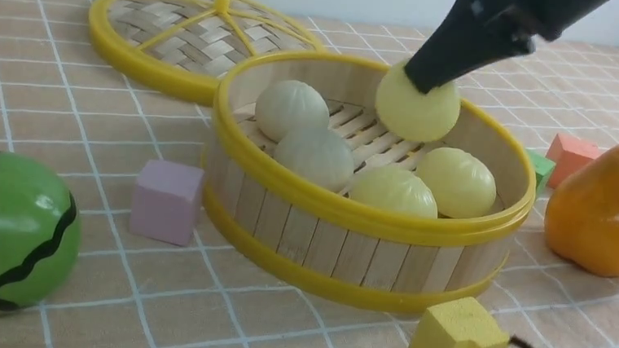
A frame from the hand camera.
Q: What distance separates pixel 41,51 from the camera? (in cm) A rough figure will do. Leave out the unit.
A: 59
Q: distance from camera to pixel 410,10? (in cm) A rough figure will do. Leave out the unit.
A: 91
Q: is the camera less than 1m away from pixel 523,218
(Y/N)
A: Y
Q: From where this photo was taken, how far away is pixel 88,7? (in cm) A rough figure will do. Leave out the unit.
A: 70
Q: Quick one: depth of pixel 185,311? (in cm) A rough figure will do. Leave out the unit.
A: 39
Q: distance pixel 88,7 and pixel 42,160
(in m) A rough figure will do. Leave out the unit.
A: 0.27
